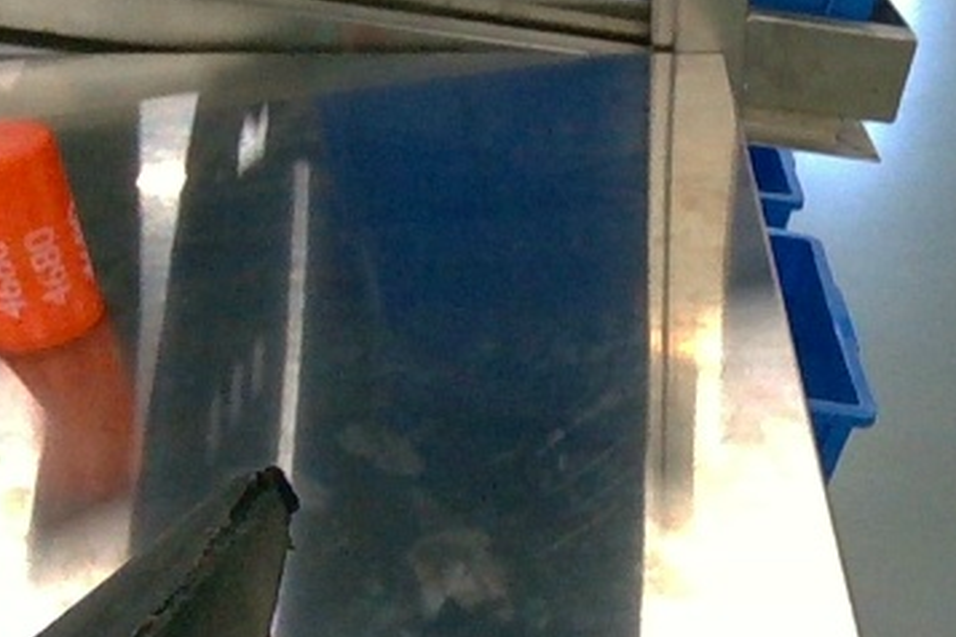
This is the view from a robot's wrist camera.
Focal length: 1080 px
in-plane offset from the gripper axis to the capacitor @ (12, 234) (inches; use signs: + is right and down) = -10, 5
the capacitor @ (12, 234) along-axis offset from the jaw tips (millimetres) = 278
